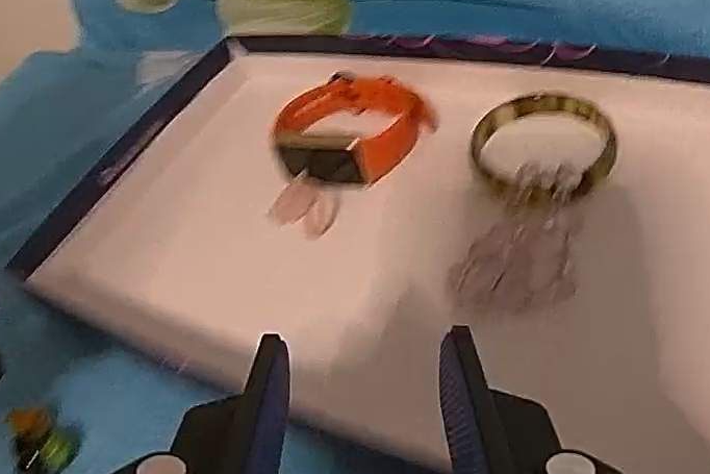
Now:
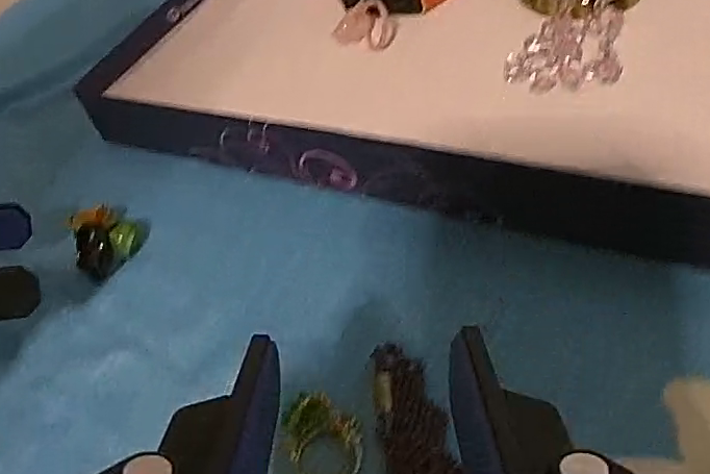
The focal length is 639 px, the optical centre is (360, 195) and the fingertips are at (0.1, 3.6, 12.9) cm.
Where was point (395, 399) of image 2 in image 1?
out of view
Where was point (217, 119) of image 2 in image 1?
[145, 317]
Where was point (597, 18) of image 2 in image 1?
[556, 210]
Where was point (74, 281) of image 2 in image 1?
out of view
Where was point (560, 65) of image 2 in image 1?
[512, 272]
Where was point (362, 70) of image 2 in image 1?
[299, 260]
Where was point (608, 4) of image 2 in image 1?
[570, 193]
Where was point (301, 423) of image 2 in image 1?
out of view
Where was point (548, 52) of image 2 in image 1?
[499, 253]
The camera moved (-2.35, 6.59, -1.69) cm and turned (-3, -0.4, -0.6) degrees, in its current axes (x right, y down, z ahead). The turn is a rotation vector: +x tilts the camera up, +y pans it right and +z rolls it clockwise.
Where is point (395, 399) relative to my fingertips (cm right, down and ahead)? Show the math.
Match in image 1: out of view, so can't triangulate
Depth: about 15.9 cm
Right of the camera: about 0.9 cm
Down from the camera: about 5.3 cm
From the fingertips = (right, down, depth) - fingertips = (0.9, 5.3, 15.9) - (0.1, 3.6, 12.9) = (0.8, 1.7, 3.0) cm
Would the fingertips close on that exact spot? no
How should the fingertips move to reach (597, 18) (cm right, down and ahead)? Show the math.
Match in image 1: (556, 210)
Lens distortion: too large to triangulate
Depth: about 24.1 cm
Right of the camera: about 9.6 cm
Down from the camera: about -7.2 cm
From the fingertips = (right, down, depth) - fingertips = (9.6, -7.2, 24.1) - (0.1, 3.6, 12.9) = (9.5, -10.8, 11.2) cm
Would the fingertips close on that exact spot? no
